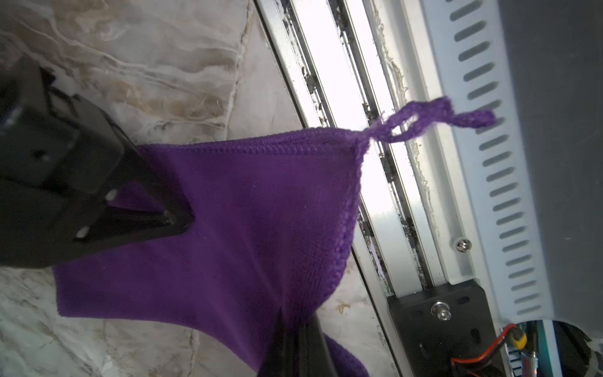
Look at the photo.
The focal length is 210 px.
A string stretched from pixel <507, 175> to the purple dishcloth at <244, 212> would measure 7.2 inches.
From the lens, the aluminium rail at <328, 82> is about 5.6 inches away.
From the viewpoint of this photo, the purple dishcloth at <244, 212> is 5.7 inches away.
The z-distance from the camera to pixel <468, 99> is 5.4 inches.
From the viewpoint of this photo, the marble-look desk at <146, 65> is 5.8 inches away.
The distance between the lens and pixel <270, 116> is 5.9 inches.
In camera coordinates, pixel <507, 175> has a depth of 5.7 inches.
